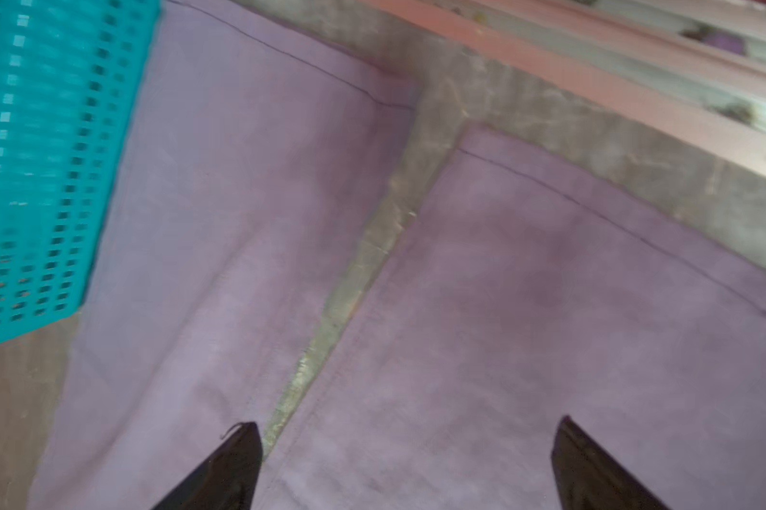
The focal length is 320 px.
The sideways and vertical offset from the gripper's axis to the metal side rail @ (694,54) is 12.7 cm to the right and 10.1 cm up.
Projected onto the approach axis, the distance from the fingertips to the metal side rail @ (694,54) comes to 10.3 cm.
